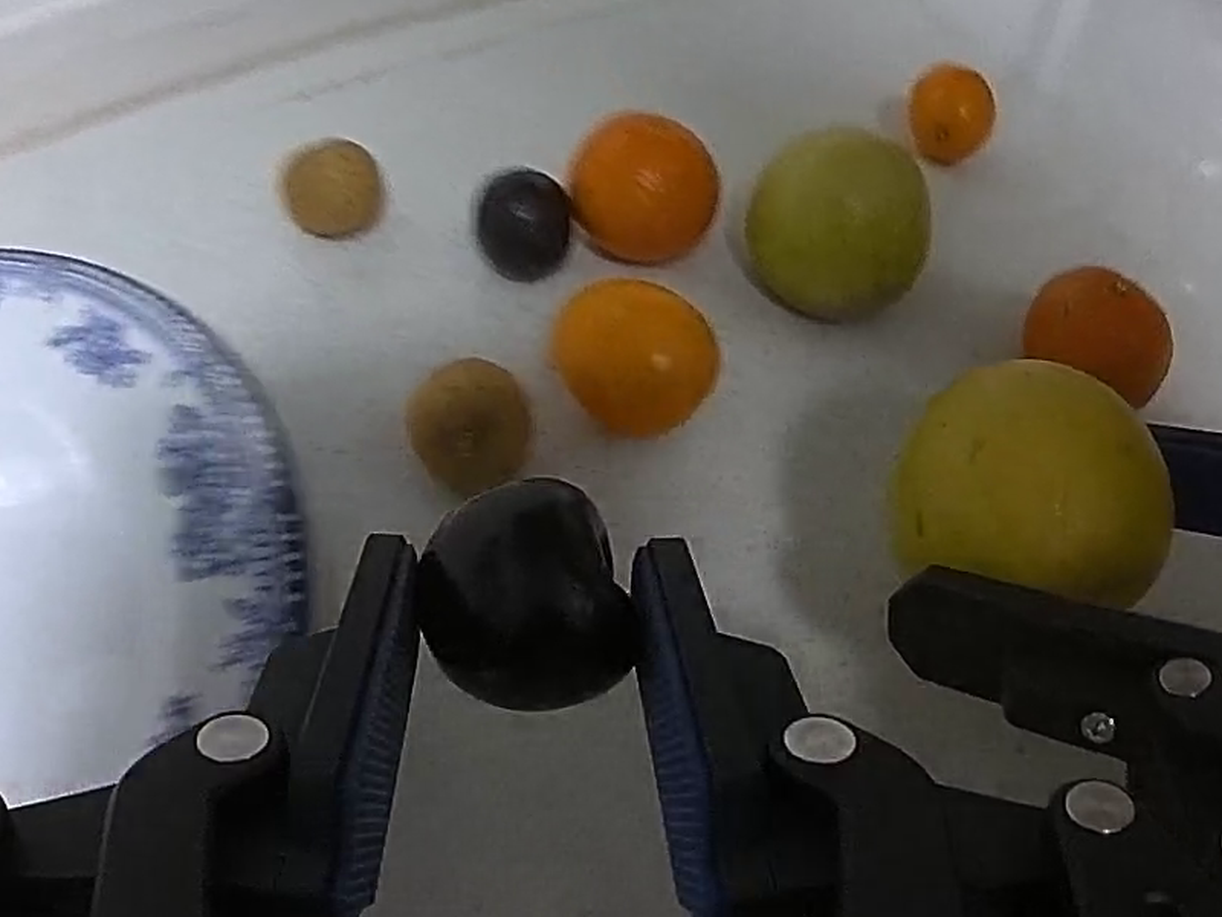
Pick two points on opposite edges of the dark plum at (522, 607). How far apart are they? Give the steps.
Actual size ≈ 3.0 cm
Opposite edges: (483, 496), (559, 709)
Size in the image = √((559 - 483)² + (709 - 496)²) = 226 px
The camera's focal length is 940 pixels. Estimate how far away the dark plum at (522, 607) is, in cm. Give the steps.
Distance from the camera = focal length × actual size / size in the image = 940 × 3.0 / 226 = 12.5 cm
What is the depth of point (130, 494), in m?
0.184
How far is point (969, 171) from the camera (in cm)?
28.9
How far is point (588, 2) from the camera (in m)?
0.356
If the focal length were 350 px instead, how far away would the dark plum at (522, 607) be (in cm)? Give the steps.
Distance from the camera = focal length × actual size / size in the image = 350 × 3.0 / 226 = 4.6 cm
